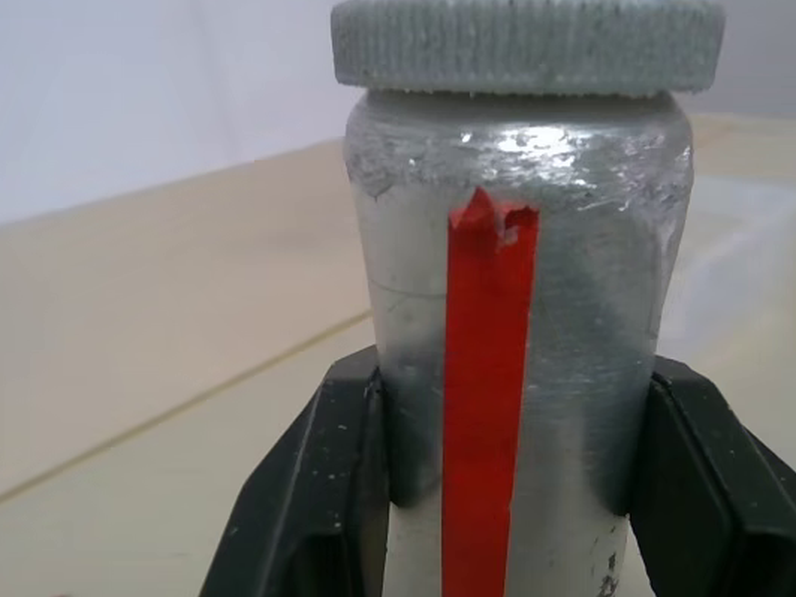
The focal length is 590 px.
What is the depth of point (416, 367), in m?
0.073
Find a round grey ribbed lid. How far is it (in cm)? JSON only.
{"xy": [525, 44], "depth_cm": 5.8}
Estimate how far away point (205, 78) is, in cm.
59.0
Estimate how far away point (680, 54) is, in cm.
6.1
